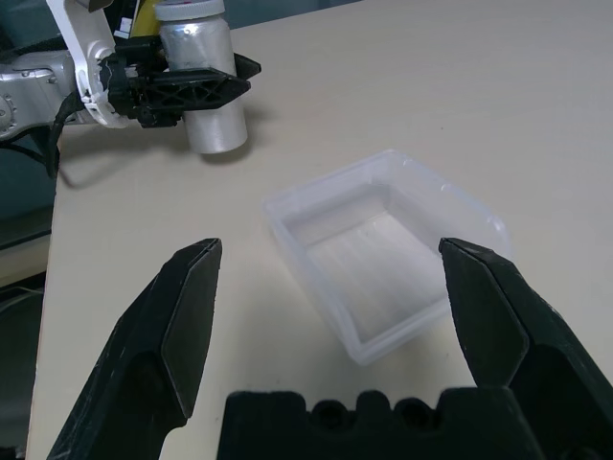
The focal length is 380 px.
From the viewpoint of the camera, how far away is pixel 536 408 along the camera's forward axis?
0.077 metres

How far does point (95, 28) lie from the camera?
0.922 ft

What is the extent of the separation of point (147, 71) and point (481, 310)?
0.923 feet

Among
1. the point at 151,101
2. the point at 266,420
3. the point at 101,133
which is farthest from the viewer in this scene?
the point at 101,133

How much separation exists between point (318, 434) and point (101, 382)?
4.0 cm

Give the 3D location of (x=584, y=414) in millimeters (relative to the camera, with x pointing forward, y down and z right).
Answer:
(66, 32, 50)

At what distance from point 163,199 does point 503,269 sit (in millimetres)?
266

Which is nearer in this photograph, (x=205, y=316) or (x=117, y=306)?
(x=205, y=316)

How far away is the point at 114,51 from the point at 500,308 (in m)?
0.315

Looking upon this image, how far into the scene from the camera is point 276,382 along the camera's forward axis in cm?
18.3

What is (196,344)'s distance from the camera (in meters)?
0.093

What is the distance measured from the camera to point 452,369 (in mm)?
179

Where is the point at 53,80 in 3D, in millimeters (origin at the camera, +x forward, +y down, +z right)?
(297, -117, -195)

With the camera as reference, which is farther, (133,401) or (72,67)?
(72,67)

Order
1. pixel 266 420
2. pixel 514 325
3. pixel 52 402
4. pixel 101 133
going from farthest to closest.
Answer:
1. pixel 101 133
2. pixel 52 402
3. pixel 514 325
4. pixel 266 420

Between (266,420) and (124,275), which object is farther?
(124,275)

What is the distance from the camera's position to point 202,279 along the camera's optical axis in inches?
4.04

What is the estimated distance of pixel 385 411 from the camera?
0.198ft

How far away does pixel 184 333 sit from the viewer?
8.5 centimetres

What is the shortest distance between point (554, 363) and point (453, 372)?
114 millimetres

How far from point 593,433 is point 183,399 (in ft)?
0.251

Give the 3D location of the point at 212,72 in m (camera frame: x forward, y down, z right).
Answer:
(0.278, -0.115, -0.065)

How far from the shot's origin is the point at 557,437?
0.232 ft
